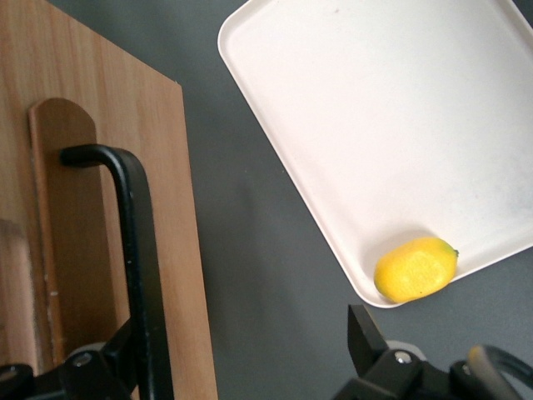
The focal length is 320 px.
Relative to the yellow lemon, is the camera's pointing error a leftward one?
yes

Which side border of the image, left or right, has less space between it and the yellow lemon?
right

